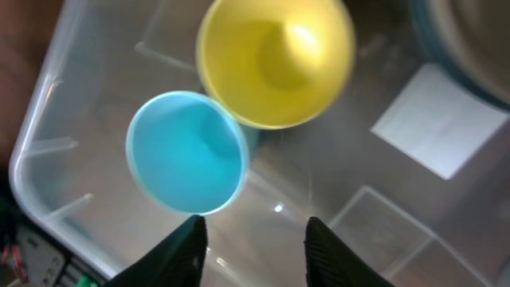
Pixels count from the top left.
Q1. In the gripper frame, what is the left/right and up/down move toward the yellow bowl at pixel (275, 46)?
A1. right 1.8 cm / up 5.5 cm

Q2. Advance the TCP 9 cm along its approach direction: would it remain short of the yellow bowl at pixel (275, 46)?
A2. yes

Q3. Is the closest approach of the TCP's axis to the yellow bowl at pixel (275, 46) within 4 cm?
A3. no

